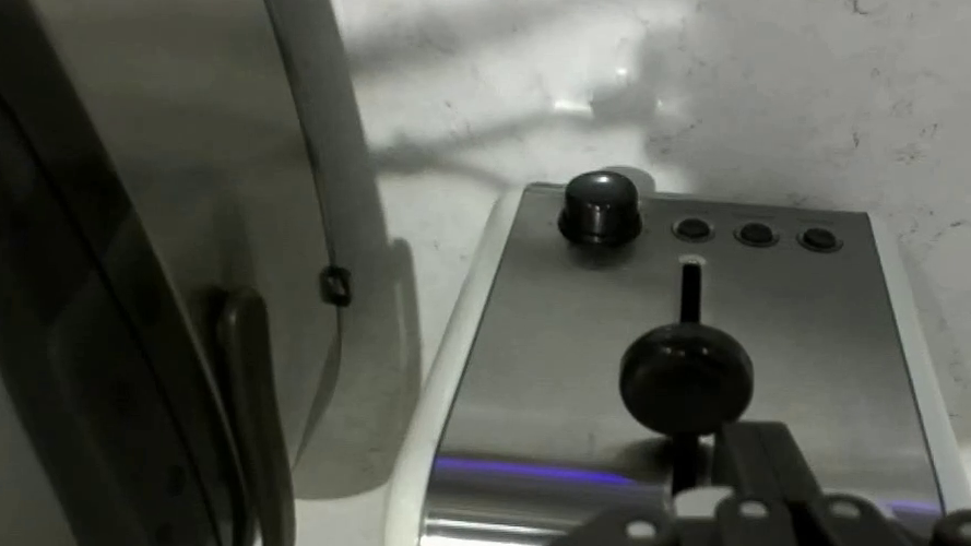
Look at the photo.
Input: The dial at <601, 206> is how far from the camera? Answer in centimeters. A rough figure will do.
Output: 27 cm.
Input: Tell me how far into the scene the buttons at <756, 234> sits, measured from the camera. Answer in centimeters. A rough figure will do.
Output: 28 cm.
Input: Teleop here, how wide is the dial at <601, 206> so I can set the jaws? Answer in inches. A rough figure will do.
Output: 1 in.
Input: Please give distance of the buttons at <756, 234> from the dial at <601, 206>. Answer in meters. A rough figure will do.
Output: 0.06 m.
